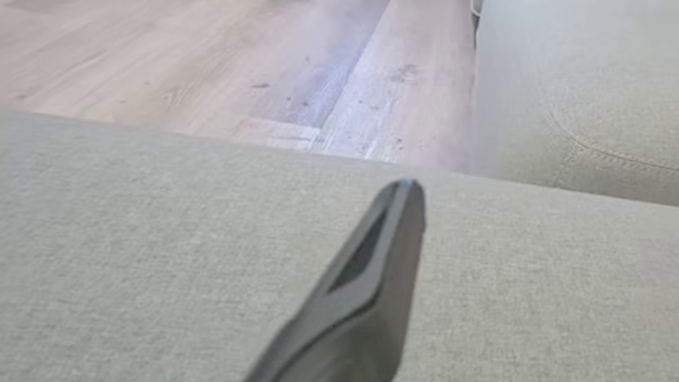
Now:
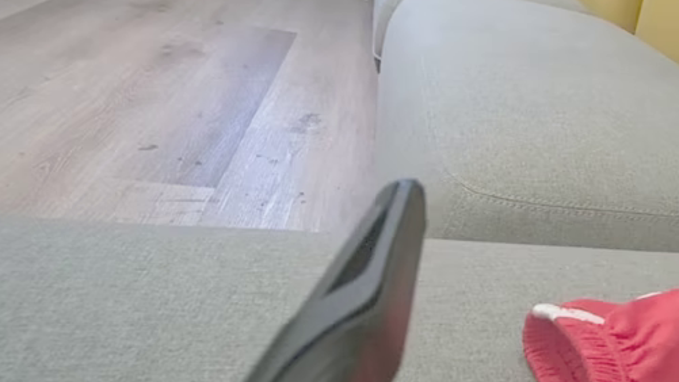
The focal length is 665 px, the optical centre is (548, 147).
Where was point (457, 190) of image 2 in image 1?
[567, 143]
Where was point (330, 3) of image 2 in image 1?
out of view
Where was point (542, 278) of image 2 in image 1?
[666, 233]
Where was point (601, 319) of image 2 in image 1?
out of view
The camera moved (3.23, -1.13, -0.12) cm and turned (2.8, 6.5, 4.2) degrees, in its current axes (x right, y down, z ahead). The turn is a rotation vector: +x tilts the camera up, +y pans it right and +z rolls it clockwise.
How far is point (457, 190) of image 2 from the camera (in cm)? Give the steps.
In image 1: (567, 143)
Lens distortion: small
Without the rotation = (567, 143) rotated by (-2.8, -6.5, -4.2) degrees = (492, 177)
Disparity in x = 492 - 457 = 35 px
Pixels from centre = 492 - 548 = -56 px
Depth = (focal length * move right - pixels from centre * move ahead) / disparity = (665 * 3.23 - (-56) * (-0.12)) / 35 = (2147.95 - 6.72) / 35 = 2141.23 / 35 = 61.2 cm
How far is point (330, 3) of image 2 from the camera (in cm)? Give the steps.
In image 1: out of view, so can't triangulate
Depth by eye ≈ 277.6 cm
